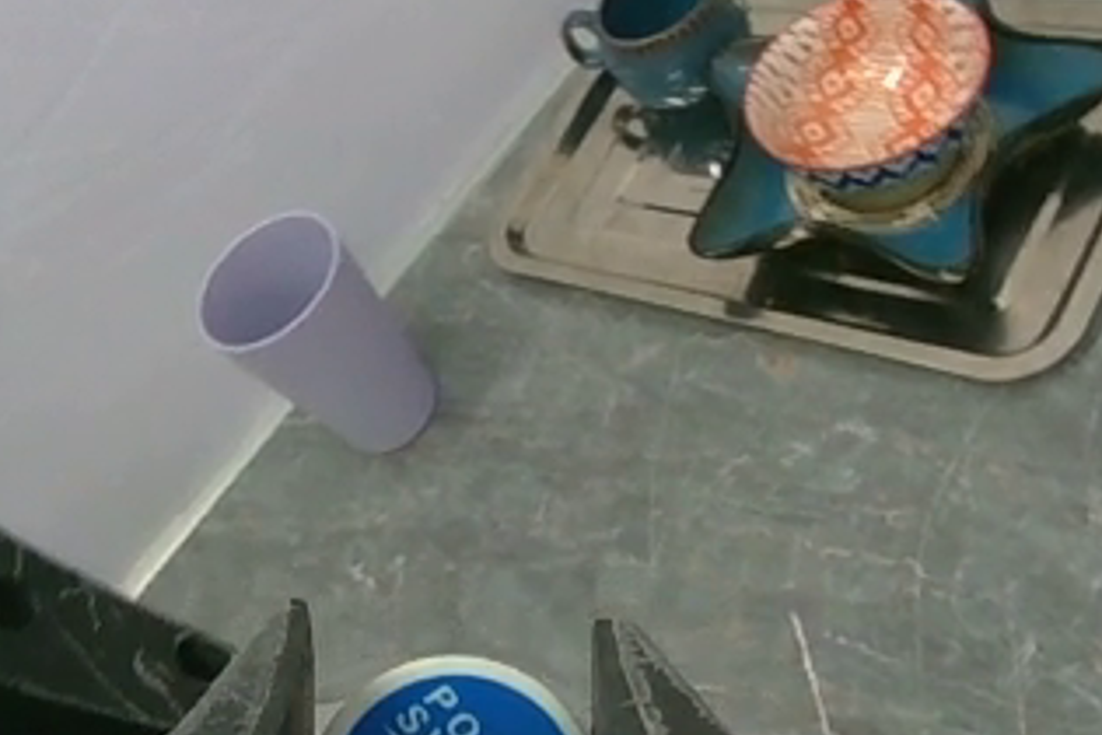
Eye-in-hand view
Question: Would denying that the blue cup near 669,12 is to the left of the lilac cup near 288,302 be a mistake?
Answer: no

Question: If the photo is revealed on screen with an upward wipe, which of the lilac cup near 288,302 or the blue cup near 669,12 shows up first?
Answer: the lilac cup

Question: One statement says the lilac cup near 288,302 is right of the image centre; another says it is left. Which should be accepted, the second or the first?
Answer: the second

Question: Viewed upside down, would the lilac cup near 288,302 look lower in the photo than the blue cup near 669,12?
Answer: no

